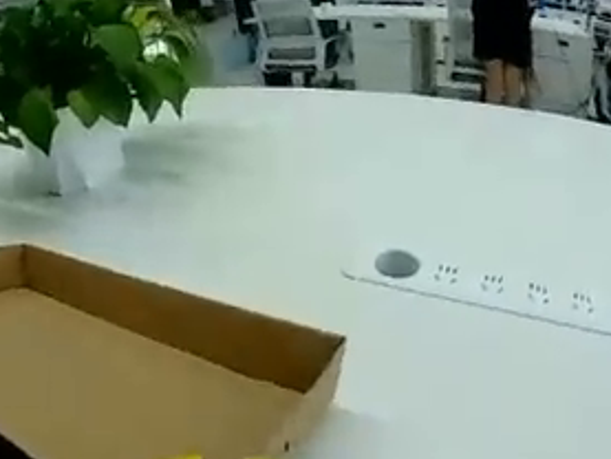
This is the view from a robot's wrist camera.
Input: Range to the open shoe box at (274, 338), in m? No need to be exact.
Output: 0.27 m
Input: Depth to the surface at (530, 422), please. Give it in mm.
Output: 252 mm
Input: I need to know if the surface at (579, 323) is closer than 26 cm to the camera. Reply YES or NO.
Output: NO
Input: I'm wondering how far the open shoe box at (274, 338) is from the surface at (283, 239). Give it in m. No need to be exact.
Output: 0.19 m
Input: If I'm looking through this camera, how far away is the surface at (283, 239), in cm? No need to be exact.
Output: 45 cm
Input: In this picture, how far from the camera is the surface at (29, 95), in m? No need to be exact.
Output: 0.43 m
